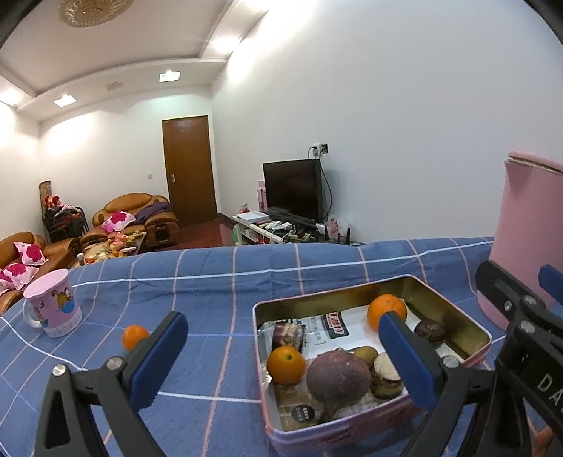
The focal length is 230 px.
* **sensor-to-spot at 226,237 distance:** 3.35 m.
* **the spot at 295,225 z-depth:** 1.79 m.
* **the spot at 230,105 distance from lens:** 3.09 m.
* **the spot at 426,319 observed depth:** 0.20 m.
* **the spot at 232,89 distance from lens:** 2.95 m.
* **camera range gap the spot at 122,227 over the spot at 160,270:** 2.39 m.
